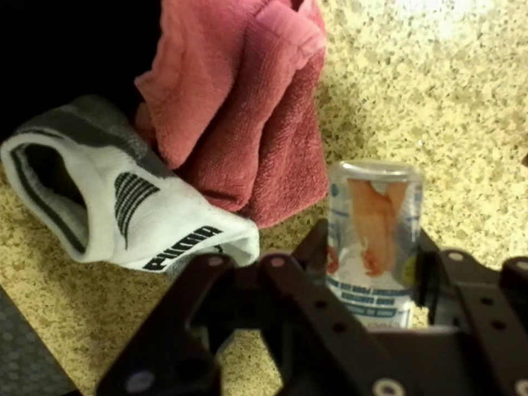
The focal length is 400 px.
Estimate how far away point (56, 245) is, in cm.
30.8
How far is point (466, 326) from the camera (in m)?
0.092
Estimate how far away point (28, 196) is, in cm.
19.1
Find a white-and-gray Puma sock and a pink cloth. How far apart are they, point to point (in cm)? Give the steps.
White-and-gray Puma sock: pixel (156, 220), depth ≈ 21.1 cm
Pink cloth: pixel (249, 121), depth ≈ 21.9 cm
Offset across the image ≈ 7.2 cm
Depth offset = 21.9 − 21.1 = 0.8 cm
Distance = √(offset across the image² + depth offset²) = √(7.2² + 0.8²) = 7.2 cm
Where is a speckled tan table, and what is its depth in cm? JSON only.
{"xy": [410, 94], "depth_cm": 25.7}
